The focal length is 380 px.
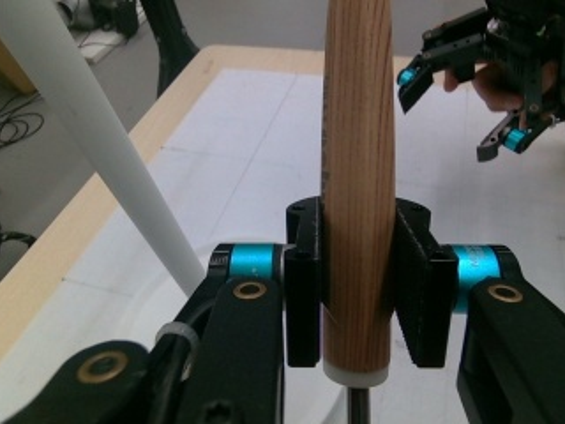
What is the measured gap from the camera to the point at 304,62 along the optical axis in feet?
2.044

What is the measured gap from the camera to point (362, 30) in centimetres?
8.2

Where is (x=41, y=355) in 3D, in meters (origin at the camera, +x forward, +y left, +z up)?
(0.361, 0.214, -0.129)

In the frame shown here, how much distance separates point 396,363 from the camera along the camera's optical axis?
1.005 ft

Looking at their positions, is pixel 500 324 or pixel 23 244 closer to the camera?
pixel 500 324

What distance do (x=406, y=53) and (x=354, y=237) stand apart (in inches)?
71.91

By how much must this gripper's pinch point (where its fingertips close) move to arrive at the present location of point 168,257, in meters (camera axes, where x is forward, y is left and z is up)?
(0.111, 0.084, -0.018)

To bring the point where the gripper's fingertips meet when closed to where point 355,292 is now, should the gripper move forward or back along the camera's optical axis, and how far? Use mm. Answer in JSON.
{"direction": "back", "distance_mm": 26}

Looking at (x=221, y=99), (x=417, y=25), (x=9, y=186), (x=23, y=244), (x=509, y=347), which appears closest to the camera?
(x=509, y=347)

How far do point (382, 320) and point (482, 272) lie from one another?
0.025 metres

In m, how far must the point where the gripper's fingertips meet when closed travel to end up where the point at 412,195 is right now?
0.323

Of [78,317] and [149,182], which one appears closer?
[149,182]

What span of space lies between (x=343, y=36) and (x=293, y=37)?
2.023 meters

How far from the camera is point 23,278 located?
425 millimetres

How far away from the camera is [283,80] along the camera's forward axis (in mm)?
585

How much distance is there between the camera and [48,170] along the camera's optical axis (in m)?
1.504

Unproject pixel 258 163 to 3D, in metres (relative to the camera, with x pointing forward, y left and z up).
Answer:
(0.478, 0.028, 0.060)

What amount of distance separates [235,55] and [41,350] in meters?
0.515

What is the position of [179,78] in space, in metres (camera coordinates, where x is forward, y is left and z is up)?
(0.649, 0.168, 0.220)

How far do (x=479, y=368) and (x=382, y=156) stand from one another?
1.82 inches

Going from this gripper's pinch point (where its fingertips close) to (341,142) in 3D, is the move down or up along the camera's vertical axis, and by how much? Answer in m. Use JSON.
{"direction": "up", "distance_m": 0.023}

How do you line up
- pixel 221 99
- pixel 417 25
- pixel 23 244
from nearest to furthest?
pixel 221 99 → pixel 23 244 → pixel 417 25

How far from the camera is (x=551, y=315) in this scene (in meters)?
0.060

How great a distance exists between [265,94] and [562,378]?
0.558 meters

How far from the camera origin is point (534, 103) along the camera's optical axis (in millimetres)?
262

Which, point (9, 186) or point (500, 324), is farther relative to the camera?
point (9, 186)

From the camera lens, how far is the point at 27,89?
182.9 cm
